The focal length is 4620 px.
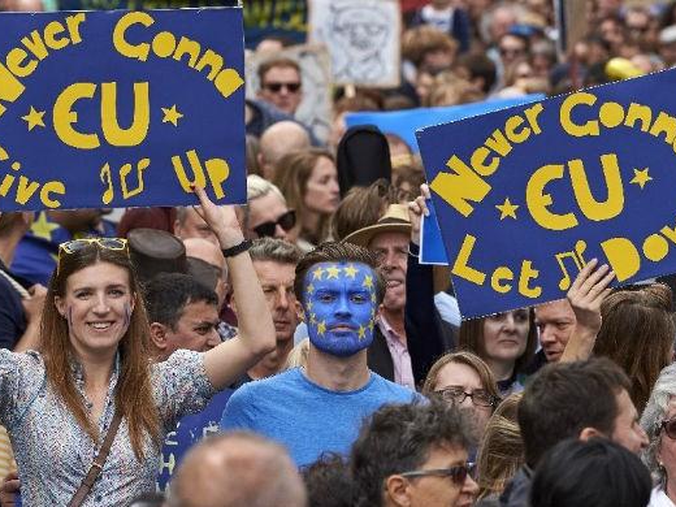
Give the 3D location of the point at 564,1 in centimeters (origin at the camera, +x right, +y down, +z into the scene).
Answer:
(194, -215, 3956)

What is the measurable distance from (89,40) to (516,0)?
112 feet

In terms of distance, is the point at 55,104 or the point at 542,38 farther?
the point at 542,38

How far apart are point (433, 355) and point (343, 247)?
244 centimetres

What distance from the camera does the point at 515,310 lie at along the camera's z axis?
17.7 meters

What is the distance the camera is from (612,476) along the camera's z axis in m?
10.9

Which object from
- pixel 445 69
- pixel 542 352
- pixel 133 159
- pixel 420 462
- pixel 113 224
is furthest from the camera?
pixel 445 69

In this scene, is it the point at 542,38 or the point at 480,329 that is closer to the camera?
the point at 480,329

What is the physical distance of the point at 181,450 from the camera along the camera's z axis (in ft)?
53.4

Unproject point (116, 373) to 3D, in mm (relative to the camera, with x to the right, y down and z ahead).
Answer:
(-711, 386, 14820)

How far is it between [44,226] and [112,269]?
658 centimetres

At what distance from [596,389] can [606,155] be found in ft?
14.1

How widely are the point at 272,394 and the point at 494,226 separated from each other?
1.82m

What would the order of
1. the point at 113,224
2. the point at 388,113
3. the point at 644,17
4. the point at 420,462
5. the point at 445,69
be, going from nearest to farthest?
the point at 420,462 < the point at 113,224 < the point at 388,113 < the point at 445,69 < the point at 644,17

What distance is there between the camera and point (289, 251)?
61.6ft

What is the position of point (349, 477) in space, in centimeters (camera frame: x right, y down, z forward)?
(3, 60, 1242)

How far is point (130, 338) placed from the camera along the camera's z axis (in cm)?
1495

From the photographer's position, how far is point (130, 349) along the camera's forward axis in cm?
1489

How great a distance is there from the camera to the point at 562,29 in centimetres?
3988

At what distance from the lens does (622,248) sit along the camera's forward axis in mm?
16641

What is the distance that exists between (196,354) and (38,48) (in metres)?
1.70

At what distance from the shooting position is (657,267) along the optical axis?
1663 cm

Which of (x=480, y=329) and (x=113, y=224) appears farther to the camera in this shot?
(x=113, y=224)
